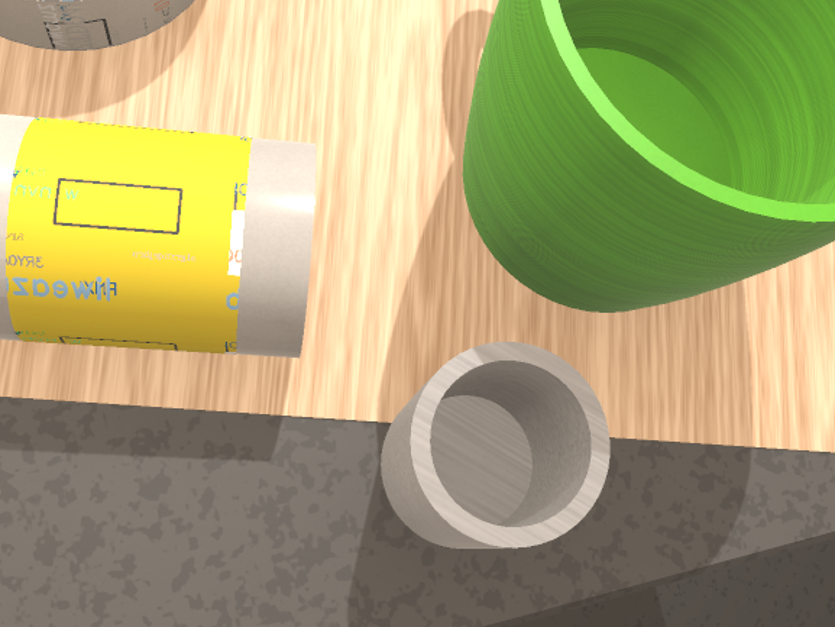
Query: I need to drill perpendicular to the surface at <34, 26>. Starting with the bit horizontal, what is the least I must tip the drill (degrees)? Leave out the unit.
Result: 0
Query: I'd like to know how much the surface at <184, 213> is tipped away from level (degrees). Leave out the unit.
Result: 4
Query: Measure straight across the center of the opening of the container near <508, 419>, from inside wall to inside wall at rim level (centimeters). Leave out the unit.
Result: 3.6
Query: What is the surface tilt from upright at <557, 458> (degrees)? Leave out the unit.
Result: 1
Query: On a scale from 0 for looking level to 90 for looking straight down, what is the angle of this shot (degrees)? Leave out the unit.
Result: 74
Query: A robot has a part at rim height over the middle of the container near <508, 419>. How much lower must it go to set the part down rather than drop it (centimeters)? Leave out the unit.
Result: 4.7
